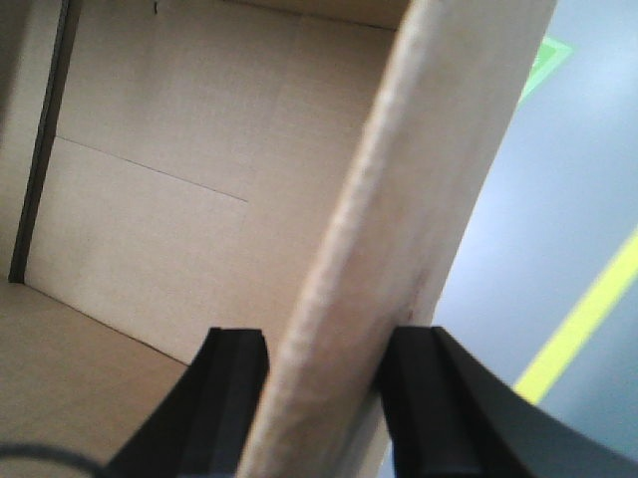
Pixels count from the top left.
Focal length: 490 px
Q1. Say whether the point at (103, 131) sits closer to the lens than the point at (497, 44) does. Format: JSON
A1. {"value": false}

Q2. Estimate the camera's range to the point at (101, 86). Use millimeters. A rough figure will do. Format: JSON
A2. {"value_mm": 393}

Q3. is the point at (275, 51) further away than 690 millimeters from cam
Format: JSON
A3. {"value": false}

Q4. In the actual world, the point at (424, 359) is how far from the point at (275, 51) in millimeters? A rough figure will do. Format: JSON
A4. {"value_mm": 290}

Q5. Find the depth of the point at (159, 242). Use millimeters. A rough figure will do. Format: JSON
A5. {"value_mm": 364}

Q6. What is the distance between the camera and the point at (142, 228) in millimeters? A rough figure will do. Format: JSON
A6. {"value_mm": 374}

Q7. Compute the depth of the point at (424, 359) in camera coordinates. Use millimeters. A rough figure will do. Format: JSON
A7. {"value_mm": 98}

